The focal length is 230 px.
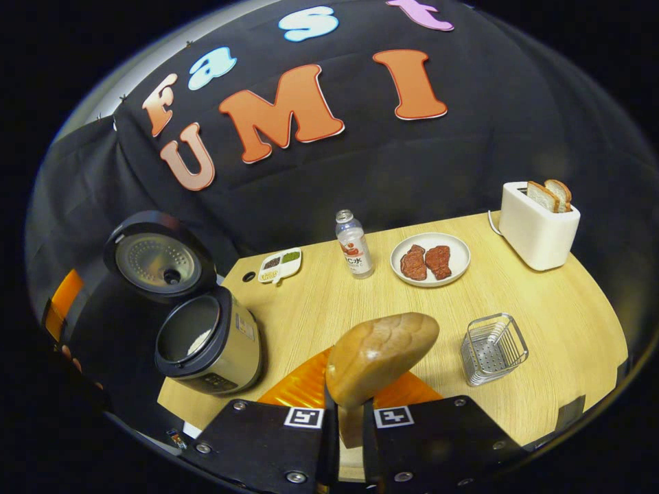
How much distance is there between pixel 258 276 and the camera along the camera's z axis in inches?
28.76

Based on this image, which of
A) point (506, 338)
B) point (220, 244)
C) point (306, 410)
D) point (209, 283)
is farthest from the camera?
point (220, 244)

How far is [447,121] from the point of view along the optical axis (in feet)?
1.54

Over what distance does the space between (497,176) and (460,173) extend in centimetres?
14.4

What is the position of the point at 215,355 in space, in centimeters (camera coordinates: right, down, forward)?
(-18.7, 19.5, 27.9)

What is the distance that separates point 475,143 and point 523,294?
0.51 meters

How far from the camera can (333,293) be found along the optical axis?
53.7 centimetres

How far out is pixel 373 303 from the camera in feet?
1.53

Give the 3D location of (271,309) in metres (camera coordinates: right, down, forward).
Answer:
(-0.158, 0.188, 0.558)

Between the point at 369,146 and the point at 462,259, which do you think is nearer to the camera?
the point at 462,259

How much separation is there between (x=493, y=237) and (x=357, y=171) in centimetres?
46.2

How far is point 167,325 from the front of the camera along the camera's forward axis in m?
0.39

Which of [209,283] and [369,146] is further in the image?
[369,146]

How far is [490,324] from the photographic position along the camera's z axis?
25.7 centimetres

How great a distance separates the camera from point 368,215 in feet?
2.39

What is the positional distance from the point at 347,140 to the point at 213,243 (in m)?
0.70

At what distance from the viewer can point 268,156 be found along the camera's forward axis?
631 mm

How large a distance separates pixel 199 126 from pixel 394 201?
2.413 feet

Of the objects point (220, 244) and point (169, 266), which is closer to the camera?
point (169, 266)

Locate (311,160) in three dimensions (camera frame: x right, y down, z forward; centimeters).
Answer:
(-5.9, -30.2, 62.9)

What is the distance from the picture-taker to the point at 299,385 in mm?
90

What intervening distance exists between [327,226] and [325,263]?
0.596ft

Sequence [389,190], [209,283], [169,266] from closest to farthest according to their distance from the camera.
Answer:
[169,266] → [209,283] → [389,190]
